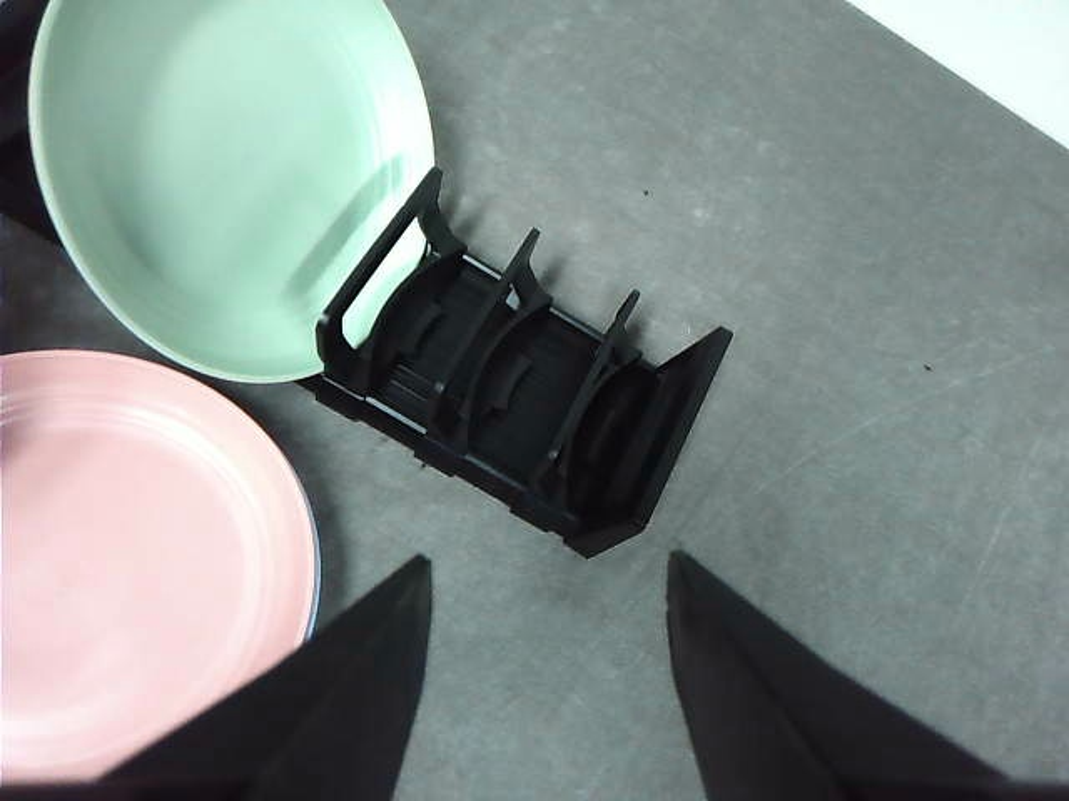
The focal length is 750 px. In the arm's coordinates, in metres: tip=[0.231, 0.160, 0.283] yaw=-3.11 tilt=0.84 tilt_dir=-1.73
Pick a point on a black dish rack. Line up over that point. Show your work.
Black dish rack: at (531, 404)
Where the gripper would land: (426, 694)
Error right in the picture: about 0.046 m
Error up in the picture: about 0.150 m
Picture right, in the arm's axes = (cos(yaw), sin(yaw)) = (cos(-3.11), sin(-3.11)) = (-1.000, -0.032)
Picture up, in the arm's axes = (-sin(yaw), cos(yaw)) = (0.032, -1.000)
Move = error right * picture right + error up * picture up = 0.046 * (-1.000, -0.032) + 0.150 * (0.032, -1.000) = (-0.041, -0.151) m
Goal = tip + move = (0.231, 0.160) + (-0.041, -0.151) = (0.190, 0.009) m
Distance to move = sqrt((-0.041)^2 + (-0.151)^2) = 0.156 m
Lined up before the move (within 0.02 m)? 0.156 >= 0.02, so no
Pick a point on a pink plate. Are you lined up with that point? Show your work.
Pink plate: at (161, 558)
Where the gripper would land: (426, 694)
Error right in the picture: about -0.122 m
Error up in the picture: about 0.053 m
Picture right, in the arm's axes = (cos(yaw), sin(yaw)) = (cos(-3.11), sin(-3.11)) = (-1.000, -0.032)
Picture up, in the arm's axes = (-sin(yaw), cos(yaw)) = (0.032, -1.000)
Move = error right * picture right + error up * picture up = -0.122 * (-1.000, -0.032) + 0.053 * (0.032, -1.000) = (0.124, -0.049) m
Goal = tip + move = (0.231, 0.160) + (0.124, -0.049) = (0.355, 0.111) m
Distance to move = sqrt(0.124^2 + (-0.049)^2) = 0.133 m
Lined up (within 0.02 m)? 0.133 >= 0.02, so no
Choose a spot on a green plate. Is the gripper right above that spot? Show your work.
Green plate: at (227, 146)
Where the gripper would land: (426, 694)
Error right in the picture: about -0.112 m
Error up in the picture: about 0.220 m
Picture right, in the arm's axes = (cos(yaw), sin(yaw)) = (cos(-3.11), sin(-3.11)) = (-1.000, -0.032)
Picture up, in the arm's axes = (-sin(yaw), cos(yaw)) = (0.032, -1.000)
Move = error right * picture right + error up * picture up = -0.112 * (-1.000, -0.032) + 0.220 * (0.032, -1.000) = (0.119, -0.216) m
Goal = tip + move = (0.231, 0.160) + (0.119, -0.216) = (0.350, -0.056) m
Distance to move = sqrt(0.119^2 + (-0.216)^2) = 0.247 m
Lined up (within 0.02 m)? 0.247 >= 0.02, so no
